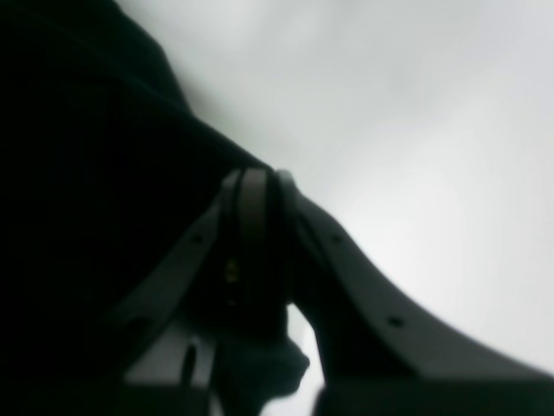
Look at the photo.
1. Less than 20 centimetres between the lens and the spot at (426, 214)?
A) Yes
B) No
B
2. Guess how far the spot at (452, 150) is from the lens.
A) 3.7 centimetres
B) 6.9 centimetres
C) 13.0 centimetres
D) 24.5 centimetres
D
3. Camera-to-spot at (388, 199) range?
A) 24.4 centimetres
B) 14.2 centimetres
A
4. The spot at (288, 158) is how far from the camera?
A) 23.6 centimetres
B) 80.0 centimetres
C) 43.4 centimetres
A
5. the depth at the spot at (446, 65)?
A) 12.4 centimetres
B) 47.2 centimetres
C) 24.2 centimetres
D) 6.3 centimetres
C
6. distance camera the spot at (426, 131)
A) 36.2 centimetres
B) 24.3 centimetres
B
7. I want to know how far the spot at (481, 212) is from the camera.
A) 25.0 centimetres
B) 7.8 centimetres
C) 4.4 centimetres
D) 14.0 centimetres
A
